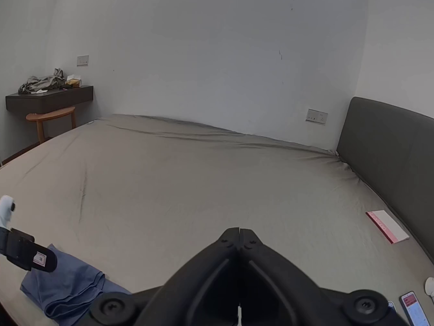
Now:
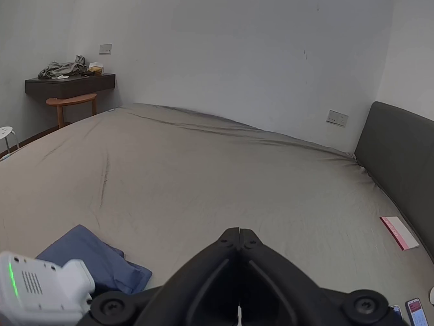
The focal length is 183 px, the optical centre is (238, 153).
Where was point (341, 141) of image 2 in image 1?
[322, 139]
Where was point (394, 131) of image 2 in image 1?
[374, 125]
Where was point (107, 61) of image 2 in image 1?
[85, 73]
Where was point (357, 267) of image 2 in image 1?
[345, 265]
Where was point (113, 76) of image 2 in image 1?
[91, 87]
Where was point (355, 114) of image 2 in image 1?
[334, 111]
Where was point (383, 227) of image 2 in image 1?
[370, 222]
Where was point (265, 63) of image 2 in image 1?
[241, 66]
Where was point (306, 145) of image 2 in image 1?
[287, 146]
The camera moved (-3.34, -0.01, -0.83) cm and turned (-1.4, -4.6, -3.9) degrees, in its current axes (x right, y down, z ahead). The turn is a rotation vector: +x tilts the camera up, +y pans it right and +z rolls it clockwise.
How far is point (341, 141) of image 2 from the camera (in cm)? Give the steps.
Match in image 1: (322, 139)
Lens distortion: too large to triangulate
Depth by eye ≈ 138.5 cm
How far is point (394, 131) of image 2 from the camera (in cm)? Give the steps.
Match in image 1: (374, 125)
Lens distortion: too large to triangulate
Depth by eye ≈ 88.5 cm
